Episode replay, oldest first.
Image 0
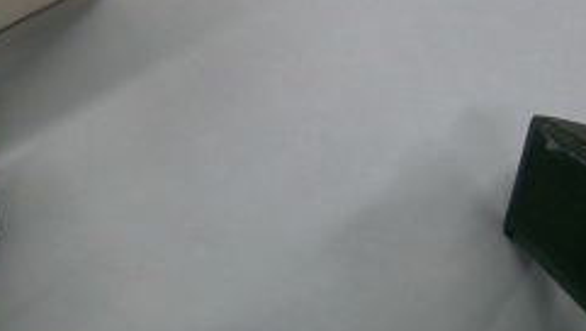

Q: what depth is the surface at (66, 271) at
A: 86 millimeters.
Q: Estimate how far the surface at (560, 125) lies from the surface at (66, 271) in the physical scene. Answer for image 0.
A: 81 millimeters.
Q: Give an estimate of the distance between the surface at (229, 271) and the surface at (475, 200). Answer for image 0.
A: 48 millimeters.
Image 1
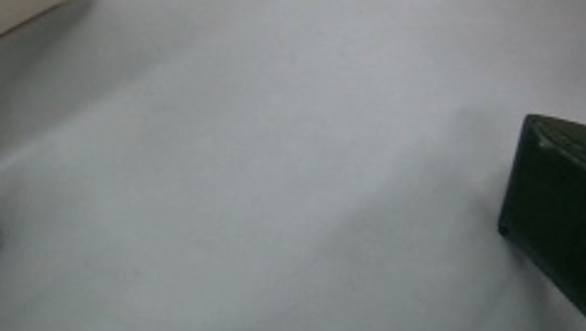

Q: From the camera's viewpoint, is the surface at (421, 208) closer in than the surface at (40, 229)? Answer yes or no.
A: No.
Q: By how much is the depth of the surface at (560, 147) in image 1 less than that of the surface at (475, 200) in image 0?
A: 24 millimeters.
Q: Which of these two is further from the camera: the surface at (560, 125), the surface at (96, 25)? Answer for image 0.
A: The surface at (96, 25).
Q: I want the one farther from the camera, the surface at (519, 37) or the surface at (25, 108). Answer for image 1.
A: The surface at (519, 37).
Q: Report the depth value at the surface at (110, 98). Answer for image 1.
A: 97 millimeters.
